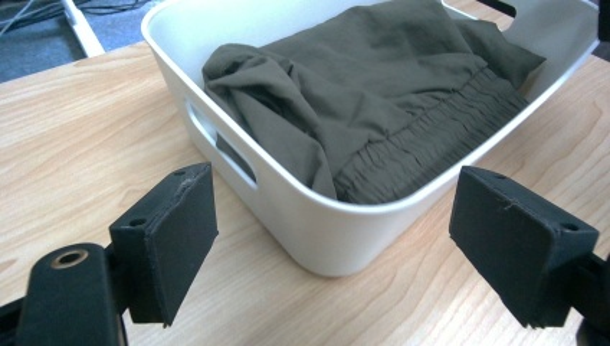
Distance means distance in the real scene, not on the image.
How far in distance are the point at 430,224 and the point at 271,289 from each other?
0.386 feet

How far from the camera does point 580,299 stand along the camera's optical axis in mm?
64

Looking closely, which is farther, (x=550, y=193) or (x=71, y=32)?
(x=71, y=32)

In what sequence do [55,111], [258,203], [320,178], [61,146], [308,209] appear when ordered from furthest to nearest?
1. [55,111]
2. [61,146]
3. [258,203]
4. [320,178]
5. [308,209]

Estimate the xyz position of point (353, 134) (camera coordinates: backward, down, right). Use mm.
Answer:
(-198, -24, 30)

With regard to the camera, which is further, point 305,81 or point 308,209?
point 305,81

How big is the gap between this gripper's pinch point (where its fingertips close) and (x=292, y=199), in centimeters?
2.1

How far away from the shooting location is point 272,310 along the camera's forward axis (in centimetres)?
18.1

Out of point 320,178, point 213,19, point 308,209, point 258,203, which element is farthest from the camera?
point 213,19

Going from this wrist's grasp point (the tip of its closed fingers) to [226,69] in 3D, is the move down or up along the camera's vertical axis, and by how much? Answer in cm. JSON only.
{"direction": "up", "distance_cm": 7.6}

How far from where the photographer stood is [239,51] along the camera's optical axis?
0.681ft

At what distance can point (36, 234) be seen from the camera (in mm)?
203

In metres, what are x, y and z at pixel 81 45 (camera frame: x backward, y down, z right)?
(-1.386, -0.572, -1.002)

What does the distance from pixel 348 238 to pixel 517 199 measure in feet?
0.234

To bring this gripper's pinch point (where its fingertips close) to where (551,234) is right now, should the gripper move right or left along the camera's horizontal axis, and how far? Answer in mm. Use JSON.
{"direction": "right", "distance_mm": 41}

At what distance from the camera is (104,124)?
26.3 cm

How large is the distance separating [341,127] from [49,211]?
0.208 metres

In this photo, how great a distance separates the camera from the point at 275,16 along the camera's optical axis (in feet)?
0.855

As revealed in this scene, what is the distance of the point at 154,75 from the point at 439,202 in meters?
0.283

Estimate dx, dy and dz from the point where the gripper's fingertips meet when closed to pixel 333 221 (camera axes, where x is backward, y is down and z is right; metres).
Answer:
(-0.008, 0.011, 0.001)

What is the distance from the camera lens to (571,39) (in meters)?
0.234

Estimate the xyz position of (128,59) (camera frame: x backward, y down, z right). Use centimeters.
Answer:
(-31.9, -11.6, -18.1)

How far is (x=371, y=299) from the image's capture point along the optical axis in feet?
0.612

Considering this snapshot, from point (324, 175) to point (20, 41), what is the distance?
190.4 cm

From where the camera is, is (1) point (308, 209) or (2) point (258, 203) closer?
(1) point (308, 209)

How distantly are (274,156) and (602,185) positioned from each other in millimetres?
268

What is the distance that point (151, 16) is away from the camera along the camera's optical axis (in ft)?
0.606
